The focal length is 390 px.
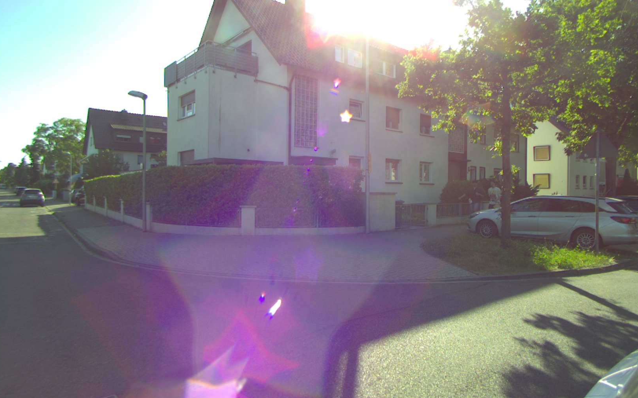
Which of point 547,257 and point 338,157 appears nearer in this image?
point 547,257

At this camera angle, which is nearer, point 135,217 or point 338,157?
point 135,217

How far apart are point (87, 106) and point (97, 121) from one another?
3.25m

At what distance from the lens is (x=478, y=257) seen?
875 centimetres

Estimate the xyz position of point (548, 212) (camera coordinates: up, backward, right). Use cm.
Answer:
(-36, -1170, 662)

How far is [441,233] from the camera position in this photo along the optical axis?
1269 cm

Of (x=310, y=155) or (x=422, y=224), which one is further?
(x=310, y=155)

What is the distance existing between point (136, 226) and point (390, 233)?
936 cm

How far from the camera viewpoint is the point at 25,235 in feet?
40.4

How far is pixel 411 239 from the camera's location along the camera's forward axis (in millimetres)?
11324

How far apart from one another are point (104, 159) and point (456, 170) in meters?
39.0

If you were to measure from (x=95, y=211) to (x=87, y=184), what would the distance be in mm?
4515

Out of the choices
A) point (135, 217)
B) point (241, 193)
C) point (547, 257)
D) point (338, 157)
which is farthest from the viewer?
point (338, 157)

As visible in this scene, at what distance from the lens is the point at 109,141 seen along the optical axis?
48908 mm

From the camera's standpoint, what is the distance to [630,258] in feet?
30.5

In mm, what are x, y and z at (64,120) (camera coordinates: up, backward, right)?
(12962, -64149, -43570)

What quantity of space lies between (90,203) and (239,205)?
1847 cm

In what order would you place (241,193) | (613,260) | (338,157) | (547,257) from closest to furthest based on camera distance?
(547,257) → (613,260) → (241,193) → (338,157)

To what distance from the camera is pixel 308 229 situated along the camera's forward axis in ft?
39.4

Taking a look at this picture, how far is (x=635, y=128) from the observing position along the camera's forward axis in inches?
836

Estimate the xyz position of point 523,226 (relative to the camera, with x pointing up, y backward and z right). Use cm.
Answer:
(-79, -1217, 616)

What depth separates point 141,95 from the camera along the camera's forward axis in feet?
42.5

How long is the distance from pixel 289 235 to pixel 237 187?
2120 millimetres
